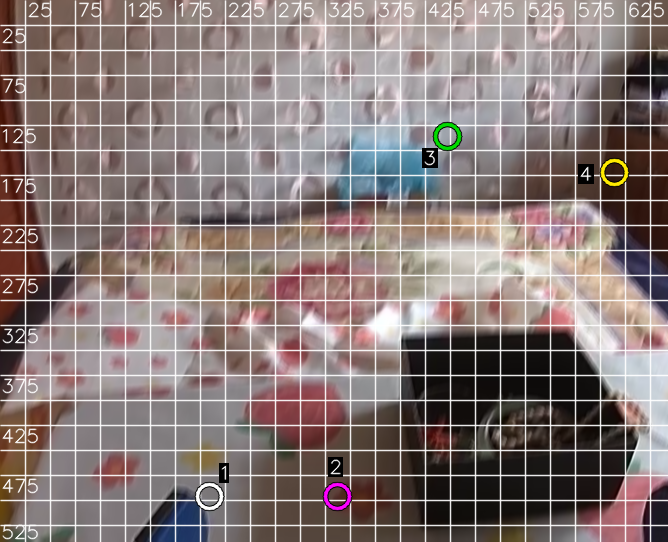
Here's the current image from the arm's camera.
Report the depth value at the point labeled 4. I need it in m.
Around 2.10 metres.
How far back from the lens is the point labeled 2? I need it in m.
Around 0.32 metres.
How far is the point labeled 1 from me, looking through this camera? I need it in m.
Around 0.32 metres.
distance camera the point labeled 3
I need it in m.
Around 2.12 metres.
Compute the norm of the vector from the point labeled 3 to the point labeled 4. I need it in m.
Around 0.74 metres.
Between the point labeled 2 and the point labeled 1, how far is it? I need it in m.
Around 0.08 metres.
